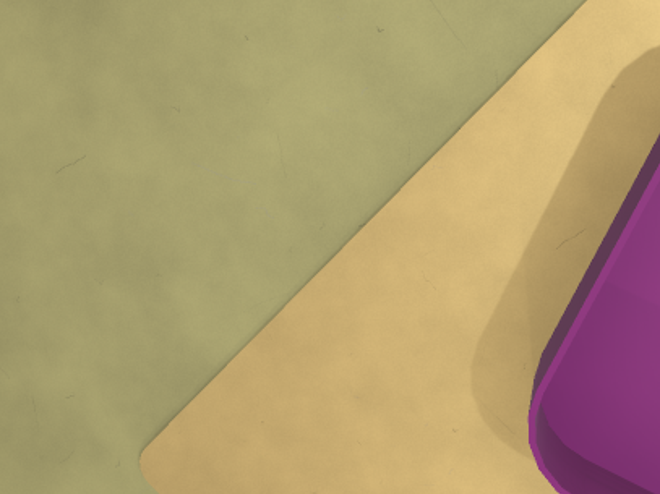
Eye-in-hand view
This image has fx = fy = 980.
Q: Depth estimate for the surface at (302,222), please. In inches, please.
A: 16.3 inches or so.
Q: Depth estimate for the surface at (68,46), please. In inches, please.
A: 16.6 inches or so.
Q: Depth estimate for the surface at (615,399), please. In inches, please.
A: 15.5 inches or so.
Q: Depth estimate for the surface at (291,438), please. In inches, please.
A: 17.3 inches or so.
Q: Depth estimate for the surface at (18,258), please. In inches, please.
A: 17.9 inches or so.
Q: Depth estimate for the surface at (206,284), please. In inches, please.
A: 17.0 inches or so.
